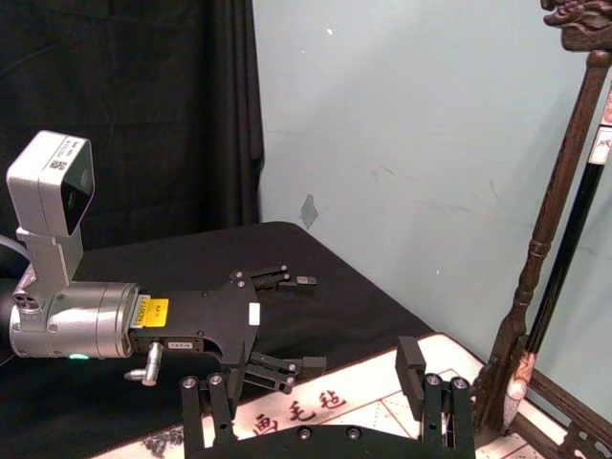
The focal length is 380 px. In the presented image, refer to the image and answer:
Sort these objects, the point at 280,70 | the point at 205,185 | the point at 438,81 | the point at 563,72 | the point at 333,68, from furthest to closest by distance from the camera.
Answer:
1. the point at 205,185
2. the point at 280,70
3. the point at 333,68
4. the point at 438,81
5. the point at 563,72

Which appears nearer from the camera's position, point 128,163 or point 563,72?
point 563,72

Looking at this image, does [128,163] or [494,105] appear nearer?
[494,105]

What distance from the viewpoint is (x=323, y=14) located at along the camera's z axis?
1.985 ft

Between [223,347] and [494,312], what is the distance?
12.17 inches

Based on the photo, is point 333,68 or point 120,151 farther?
point 120,151

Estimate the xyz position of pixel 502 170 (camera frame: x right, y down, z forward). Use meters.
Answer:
(0.205, -0.061, 0.387)

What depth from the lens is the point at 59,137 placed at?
190 mm

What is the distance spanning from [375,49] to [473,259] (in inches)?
12.31

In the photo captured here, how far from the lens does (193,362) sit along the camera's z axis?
42.7 cm

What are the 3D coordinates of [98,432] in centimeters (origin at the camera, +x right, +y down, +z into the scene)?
(-18.7, 18.5, 34.0)

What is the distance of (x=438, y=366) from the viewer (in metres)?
0.427

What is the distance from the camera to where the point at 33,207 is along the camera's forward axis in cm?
18.1

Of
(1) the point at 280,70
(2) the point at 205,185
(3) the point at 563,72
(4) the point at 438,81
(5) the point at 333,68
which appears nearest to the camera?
(3) the point at 563,72

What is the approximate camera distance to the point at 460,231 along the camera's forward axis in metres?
0.445

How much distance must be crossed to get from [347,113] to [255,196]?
1.376 feet

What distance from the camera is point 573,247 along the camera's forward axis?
9.00 inches

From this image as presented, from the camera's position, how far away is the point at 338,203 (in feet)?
2.170

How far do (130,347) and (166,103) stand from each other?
27.20 inches

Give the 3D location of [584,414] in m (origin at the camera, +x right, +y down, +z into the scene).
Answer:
(0.187, 0.123, 0.249)

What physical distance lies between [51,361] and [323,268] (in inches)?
15.52

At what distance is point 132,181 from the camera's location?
2.824ft

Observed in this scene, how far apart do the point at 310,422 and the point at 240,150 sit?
67.1cm
